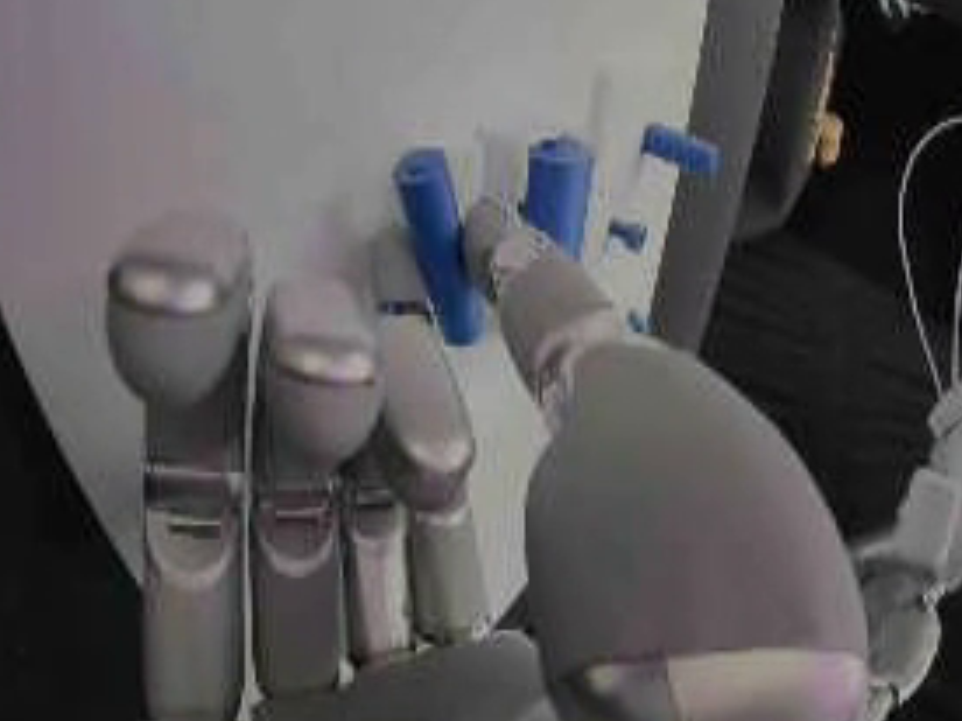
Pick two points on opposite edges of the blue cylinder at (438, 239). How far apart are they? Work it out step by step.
Physical span ~ 5.6 cm
Edges: (416, 152), (465, 346)
Span in pixels = sqrt((465 - 416)**2 + (346 - 152)**2) = 200 px
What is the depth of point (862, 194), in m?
2.322
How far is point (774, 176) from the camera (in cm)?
125.3
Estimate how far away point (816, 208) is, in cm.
256.9
